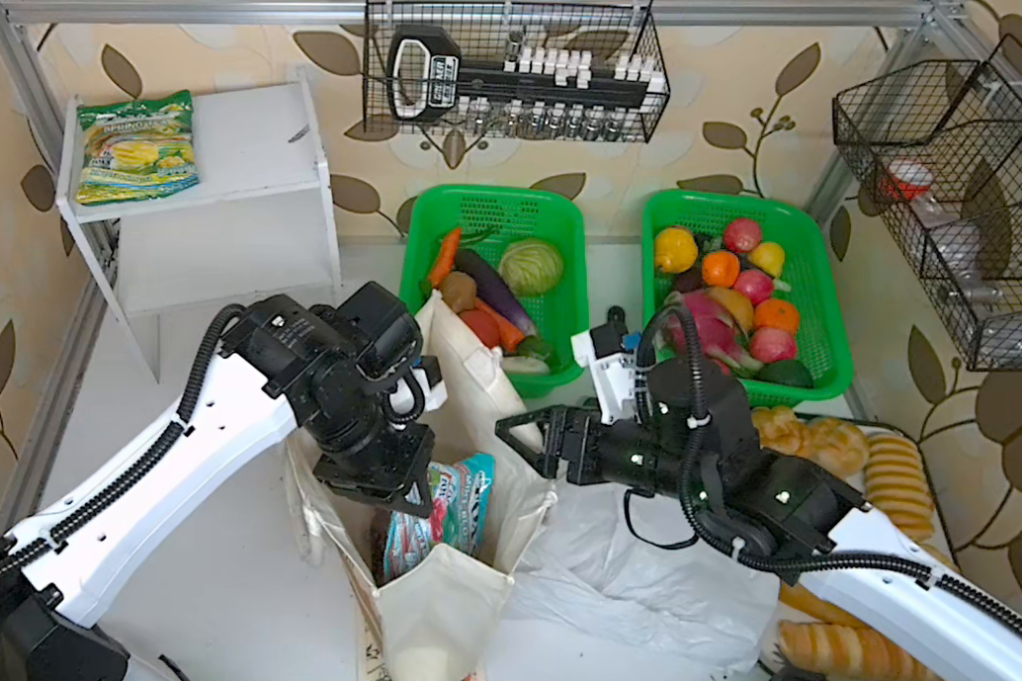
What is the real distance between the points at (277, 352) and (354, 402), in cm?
10.5
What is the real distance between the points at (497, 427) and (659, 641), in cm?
28.7
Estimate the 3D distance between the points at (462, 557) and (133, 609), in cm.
97.2
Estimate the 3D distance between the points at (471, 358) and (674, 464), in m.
0.246
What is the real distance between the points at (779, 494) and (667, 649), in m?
0.295
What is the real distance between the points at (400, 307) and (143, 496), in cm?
23.9
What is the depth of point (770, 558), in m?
0.521
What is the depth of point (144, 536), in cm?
44.2
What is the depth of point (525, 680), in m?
0.799
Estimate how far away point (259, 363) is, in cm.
48.7
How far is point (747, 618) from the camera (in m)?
0.769
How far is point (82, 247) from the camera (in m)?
0.826
